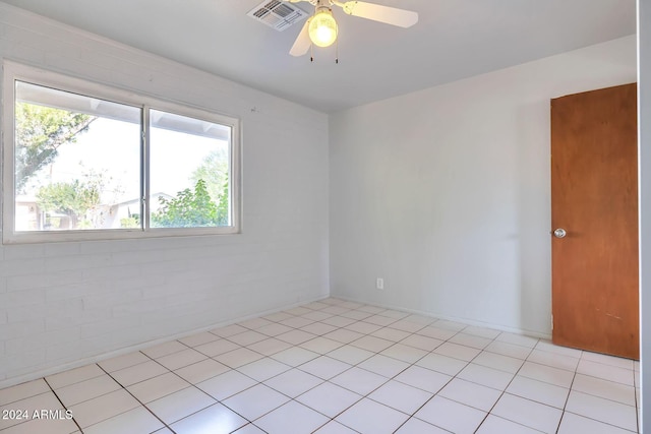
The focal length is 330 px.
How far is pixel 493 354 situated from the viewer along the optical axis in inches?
110

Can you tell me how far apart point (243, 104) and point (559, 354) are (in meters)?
3.90

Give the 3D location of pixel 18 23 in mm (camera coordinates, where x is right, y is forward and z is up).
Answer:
(-2156, 2324, 1358)

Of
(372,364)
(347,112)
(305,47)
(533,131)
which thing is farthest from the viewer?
(347,112)

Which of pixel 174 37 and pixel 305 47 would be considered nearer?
pixel 305 47

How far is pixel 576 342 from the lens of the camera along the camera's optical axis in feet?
9.39

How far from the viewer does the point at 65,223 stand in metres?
2.58

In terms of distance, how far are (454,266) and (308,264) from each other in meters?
1.87

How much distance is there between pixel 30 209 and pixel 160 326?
1.39m

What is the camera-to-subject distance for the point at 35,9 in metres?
2.33

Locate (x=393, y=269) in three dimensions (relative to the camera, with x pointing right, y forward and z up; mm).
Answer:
(851, 4160, -665)

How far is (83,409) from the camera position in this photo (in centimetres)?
201

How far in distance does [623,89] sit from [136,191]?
13.7ft

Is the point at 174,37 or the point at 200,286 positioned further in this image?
the point at 200,286

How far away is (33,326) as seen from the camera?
2365 mm

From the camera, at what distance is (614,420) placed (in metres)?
1.87

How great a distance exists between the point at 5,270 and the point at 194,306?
1464 millimetres

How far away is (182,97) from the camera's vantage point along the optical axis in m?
3.22

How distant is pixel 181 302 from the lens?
3203 mm

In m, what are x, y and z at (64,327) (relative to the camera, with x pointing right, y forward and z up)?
(-1.97, 2.50, -0.84)

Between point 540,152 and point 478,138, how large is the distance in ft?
1.95

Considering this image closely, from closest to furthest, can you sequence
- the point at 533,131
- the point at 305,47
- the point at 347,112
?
the point at 305,47 < the point at 533,131 < the point at 347,112

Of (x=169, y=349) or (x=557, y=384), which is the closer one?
(x=557, y=384)
